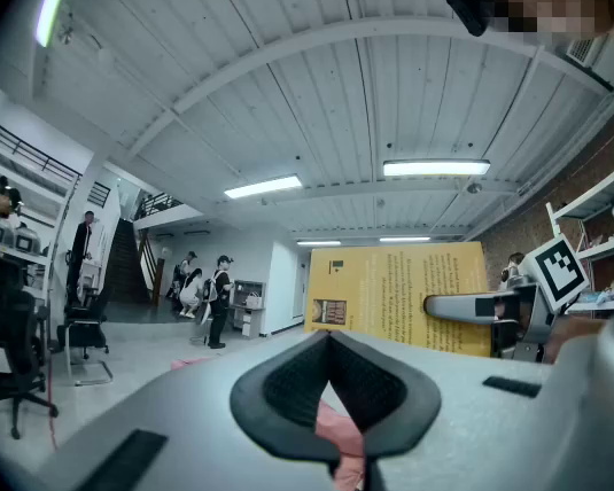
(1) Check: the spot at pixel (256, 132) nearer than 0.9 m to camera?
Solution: no
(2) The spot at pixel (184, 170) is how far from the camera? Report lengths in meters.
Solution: approx. 2.522 m
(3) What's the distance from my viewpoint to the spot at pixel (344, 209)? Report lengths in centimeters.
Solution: approx. 352.1 cm
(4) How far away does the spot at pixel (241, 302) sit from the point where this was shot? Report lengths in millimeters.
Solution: approx. 4192 mm
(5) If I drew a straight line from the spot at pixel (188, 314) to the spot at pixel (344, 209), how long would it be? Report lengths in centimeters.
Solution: approx. 427.0 cm
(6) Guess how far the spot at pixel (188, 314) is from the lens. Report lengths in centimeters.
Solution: approx. 354.5 cm
